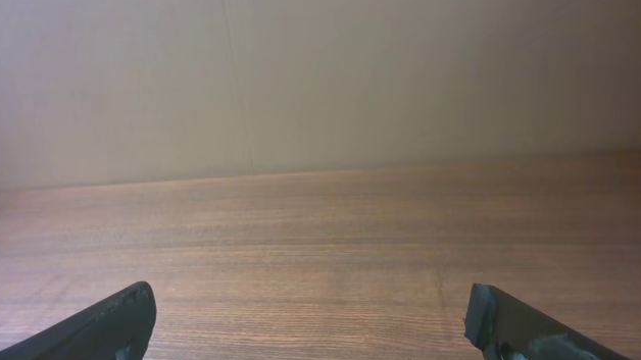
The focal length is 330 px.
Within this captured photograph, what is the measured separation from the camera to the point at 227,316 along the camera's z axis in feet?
1.116

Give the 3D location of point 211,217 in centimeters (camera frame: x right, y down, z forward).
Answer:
(-17.5, 6.1, 53.1)

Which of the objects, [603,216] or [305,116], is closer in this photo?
[603,216]

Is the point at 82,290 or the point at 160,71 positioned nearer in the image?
the point at 82,290

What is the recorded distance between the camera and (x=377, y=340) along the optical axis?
0.297 m

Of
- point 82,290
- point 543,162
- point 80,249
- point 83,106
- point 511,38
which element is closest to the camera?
point 82,290

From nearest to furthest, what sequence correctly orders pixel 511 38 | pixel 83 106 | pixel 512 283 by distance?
pixel 512 283, pixel 511 38, pixel 83 106

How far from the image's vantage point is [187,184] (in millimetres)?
662

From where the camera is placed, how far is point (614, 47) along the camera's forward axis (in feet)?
1.722

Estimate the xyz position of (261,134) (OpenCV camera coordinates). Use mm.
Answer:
(-114, -89, 642)

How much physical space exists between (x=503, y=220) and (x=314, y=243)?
25.1 cm

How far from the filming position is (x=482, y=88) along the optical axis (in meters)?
0.570

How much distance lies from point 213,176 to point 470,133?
20.07 inches

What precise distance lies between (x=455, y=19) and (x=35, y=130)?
2.746 feet

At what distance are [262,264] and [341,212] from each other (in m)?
0.148

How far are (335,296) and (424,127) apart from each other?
382 millimetres

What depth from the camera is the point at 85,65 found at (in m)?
0.607

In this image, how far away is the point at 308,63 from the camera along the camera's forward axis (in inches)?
22.74

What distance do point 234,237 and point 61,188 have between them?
0.524m

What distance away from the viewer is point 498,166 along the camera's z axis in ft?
1.906

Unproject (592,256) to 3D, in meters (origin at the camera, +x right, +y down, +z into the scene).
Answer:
(0.295, 0.083, 0.360)

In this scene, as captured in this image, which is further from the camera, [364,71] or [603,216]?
[364,71]

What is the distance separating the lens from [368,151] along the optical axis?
63.8 cm
